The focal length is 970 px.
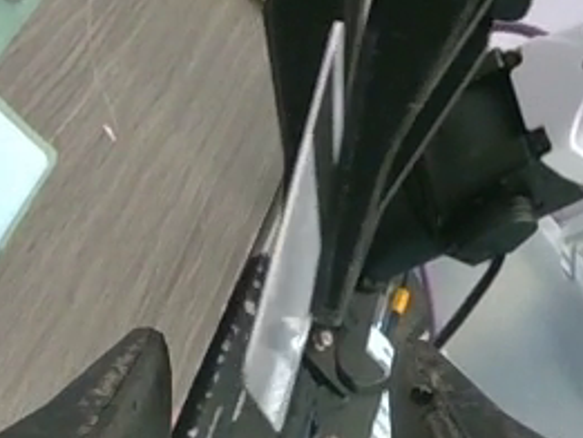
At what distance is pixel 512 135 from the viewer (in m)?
0.462

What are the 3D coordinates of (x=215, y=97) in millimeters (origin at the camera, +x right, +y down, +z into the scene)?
(-42, -67, 531)

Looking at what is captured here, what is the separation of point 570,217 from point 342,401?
448 millimetres

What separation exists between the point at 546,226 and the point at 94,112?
0.506m

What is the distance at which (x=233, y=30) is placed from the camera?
57.5cm

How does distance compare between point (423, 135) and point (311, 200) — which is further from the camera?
point (423, 135)

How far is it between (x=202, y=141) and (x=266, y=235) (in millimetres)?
61

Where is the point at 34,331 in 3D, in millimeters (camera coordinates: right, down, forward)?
(-99, 43, 370)

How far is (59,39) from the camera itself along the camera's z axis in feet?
1.471

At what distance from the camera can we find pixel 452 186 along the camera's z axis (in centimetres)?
48.3

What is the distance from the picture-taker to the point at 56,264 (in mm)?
392

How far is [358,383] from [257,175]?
4.92 inches

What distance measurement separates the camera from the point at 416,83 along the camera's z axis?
0.572 feet

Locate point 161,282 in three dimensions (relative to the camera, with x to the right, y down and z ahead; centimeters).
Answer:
(-5.9, 2.9, 43.7)

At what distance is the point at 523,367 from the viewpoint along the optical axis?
27.50 inches

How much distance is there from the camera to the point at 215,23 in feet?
1.846

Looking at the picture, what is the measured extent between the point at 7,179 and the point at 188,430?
132 mm

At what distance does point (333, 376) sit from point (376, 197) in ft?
1.043

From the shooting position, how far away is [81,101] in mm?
444
